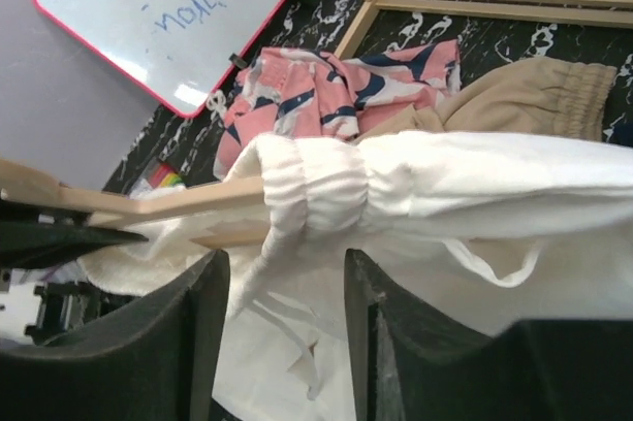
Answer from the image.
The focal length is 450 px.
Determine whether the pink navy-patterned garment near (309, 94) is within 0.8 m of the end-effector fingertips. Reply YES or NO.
YES
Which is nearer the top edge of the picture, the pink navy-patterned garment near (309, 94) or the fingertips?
the pink navy-patterned garment near (309, 94)
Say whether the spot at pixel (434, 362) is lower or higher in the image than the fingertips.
lower
